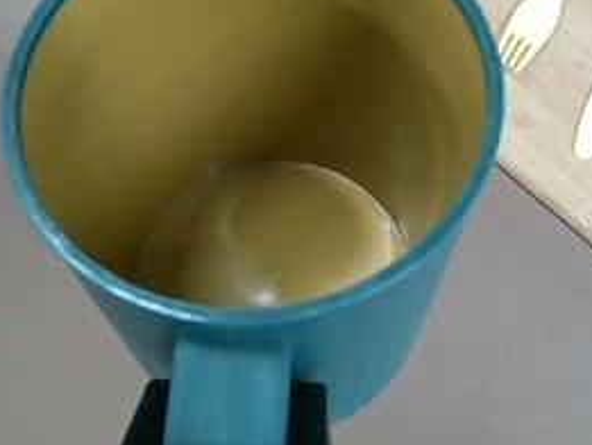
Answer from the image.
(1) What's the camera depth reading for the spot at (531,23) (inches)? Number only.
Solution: 21.2
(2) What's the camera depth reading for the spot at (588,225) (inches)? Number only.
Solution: 21.2
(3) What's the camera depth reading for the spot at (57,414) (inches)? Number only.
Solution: 21.5
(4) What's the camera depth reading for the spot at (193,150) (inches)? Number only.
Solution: 7.8
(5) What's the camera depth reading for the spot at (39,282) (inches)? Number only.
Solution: 21.7
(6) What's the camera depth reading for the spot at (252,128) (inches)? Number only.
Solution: 7.8
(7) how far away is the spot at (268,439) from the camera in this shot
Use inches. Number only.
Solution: 5.0
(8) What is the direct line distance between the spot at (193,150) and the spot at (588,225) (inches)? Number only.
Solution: 15.6
